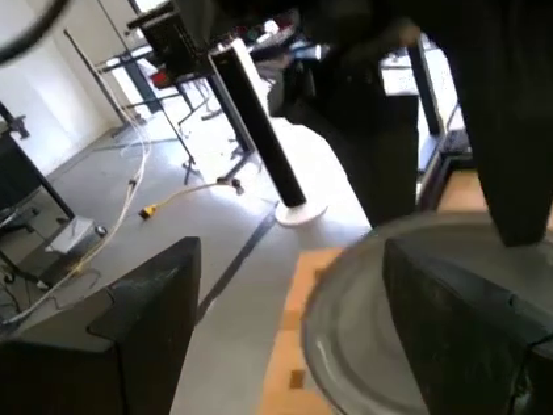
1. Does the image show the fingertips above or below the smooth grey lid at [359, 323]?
above
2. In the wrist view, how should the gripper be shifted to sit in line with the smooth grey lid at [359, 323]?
right 0.9 inches, down 1.3 inches
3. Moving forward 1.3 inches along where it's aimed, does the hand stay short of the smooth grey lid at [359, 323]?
no
